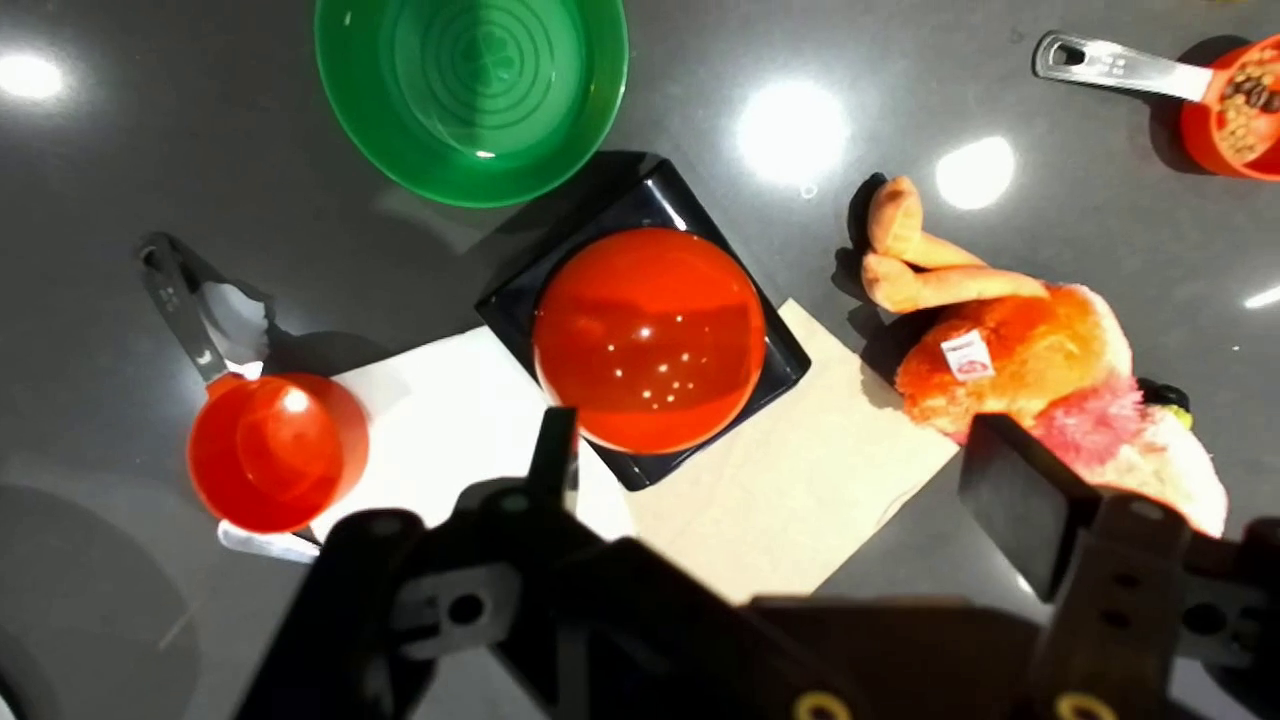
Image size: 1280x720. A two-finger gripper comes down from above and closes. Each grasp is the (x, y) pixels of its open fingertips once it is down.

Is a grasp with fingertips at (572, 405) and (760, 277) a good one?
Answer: Yes

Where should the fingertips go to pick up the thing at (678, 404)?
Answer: [[570, 402], [751, 263]]

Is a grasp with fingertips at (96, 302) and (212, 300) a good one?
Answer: No

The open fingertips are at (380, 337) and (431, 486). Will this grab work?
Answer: No

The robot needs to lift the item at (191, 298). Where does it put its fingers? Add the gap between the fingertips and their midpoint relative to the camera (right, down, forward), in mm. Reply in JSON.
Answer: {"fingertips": [[199, 396], [365, 377]], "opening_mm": 82, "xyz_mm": [-177, 12, 362]}

